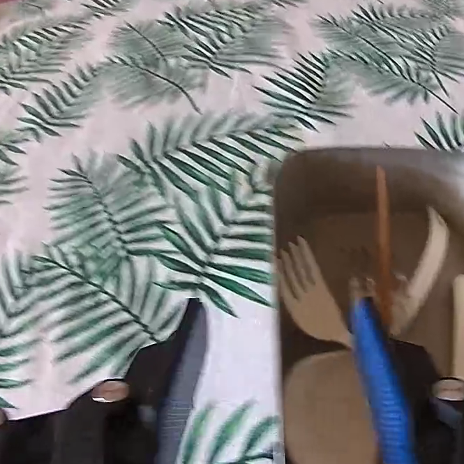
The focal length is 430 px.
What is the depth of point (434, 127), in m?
0.316
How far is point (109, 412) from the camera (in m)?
0.071
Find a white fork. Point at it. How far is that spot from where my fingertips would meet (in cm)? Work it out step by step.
Where the fingertips would meet: at (281, 313), depth ≈ 13.1 cm
White fork: at (308, 298), depth ≈ 18.7 cm
Forward = object depth - fingertip depth = 18.7 - 13.1 = 5.6 cm
Right of the fingertips ≈ 1.2 cm
Down from the fingertips ≈ 0.8 cm
Distance = √(forward² + right² + down²) = √(5.6² + 1.2² + 0.8²) = 5.8 cm
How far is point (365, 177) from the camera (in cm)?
22.4
